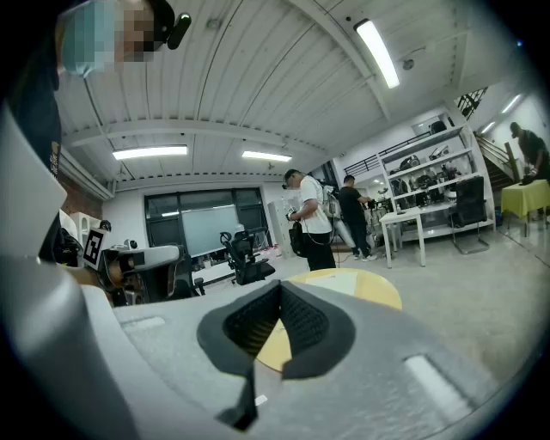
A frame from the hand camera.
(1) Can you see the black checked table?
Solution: Nope
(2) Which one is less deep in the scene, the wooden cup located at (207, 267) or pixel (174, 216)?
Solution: Wooden cup not found
